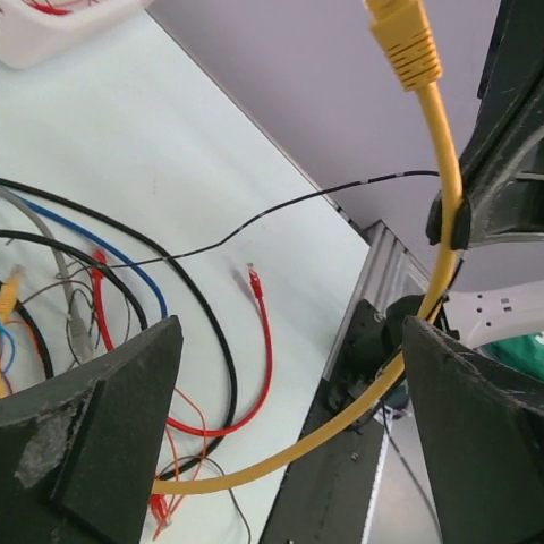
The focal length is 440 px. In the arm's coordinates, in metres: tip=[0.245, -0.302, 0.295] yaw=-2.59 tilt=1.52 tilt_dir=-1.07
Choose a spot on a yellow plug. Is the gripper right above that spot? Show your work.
Yellow plug: at (400, 27)
Spot straight below the gripper: (53, 471)
Error right in the image: about -0.028 m (measured parallel to the ground, though from here the point appears right of the landing spot)
Error up in the image: about 0.041 m
Image right, in the arm's axes = (cos(yaw), sin(yaw)) = (cos(-2.59), sin(-2.59)) = (-0.852, -0.524)
Image up, in the arm's axes = (-sin(yaw), cos(yaw)) = (0.524, -0.852)
Move = error right * image right + error up * image up = -0.028 * (-0.852, -0.524) + 0.041 * (0.524, -0.852) = (0.045, -0.020) m
Target = tip + move = (0.245, -0.302) + (0.045, -0.020) = (0.290, -0.322) m
Distance to move = sqrt(0.045^2 + (-0.020)^2) = 0.049 m
Lined up (within 0.02 m)? 0.049 >= 0.02, so no
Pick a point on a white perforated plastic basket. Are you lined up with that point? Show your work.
White perforated plastic basket: at (17, 33)
Spot straight below the gripper: (53, 471)
Error right in the image: about -0.152 m
Error up in the image: about 0.345 m
Image right, in the arm's axes = (cos(yaw), sin(yaw)) = (cos(-2.59), sin(-2.59)) = (-0.852, -0.524)
Image up, in the arm's axes = (-sin(yaw), cos(yaw)) = (0.524, -0.852)
Move = error right * image right + error up * image up = -0.152 * (-0.852, -0.524) + 0.345 * (0.524, -0.852) = (0.310, -0.214) m
Target = tip + move = (0.245, -0.302) + (0.310, -0.214) = (0.555, -0.516) m
Distance to move = sqrt(0.310^2 + (-0.214)^2) = 0.377 m
Lined up (within 0.02 m)? 0.377 >= 0.02, so no
